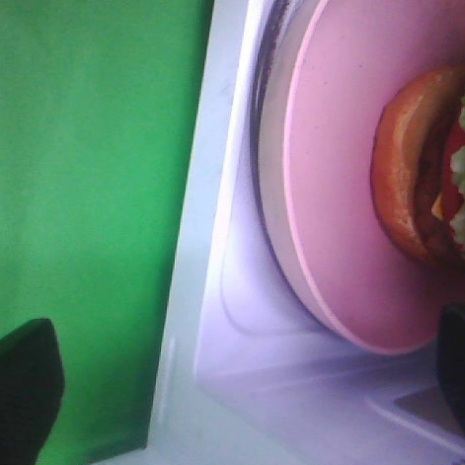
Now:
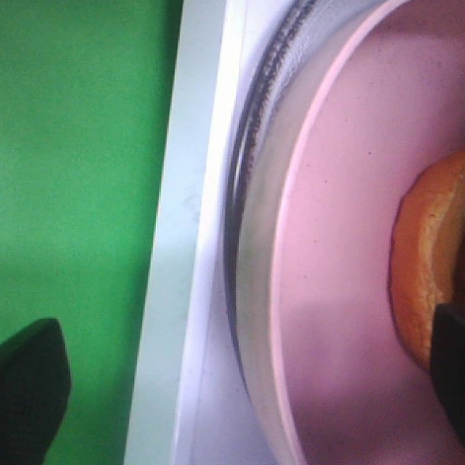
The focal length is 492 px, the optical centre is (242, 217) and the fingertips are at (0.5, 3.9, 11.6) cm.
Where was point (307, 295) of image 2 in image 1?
[310, 166]
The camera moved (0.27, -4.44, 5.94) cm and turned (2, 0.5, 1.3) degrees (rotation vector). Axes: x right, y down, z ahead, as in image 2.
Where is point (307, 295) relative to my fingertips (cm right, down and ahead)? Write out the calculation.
Same point in image 1: (310, 166)
Lens distortion: small
Without the rotation = (310, 166) rotated by (-2, -0.5, -1.3) degrees = (304, 182)
Parallax in y = 182 - 295 = -113 px
Pixels from centre = 182 - 217 = -35 px
Depth = (focal length · move down - pixels from centre · move ahead) / parallax = (492 · (-4.44) - (-35) · 5.94) / (-113) = (-2184.48 - (-207.9)) / (-113) = -1976.58 / (-113) = 17.5 cm
Right of the camera = (x - centre x) · depth / focal length = (307 - 242) · 17.5 / 492 = 2.3 cm
Down from the camera = (y - centre y) · depth / focal length = (295 - 217) · 17.5 / 492 = 2.8 cm
Offset = (right, down, depth) - fingertips = (2.3, 2.8, 17.5) - (0.5, 3.9, 11.6) = (1.8, -1.1, 5.9) cm
Between the fingers? no
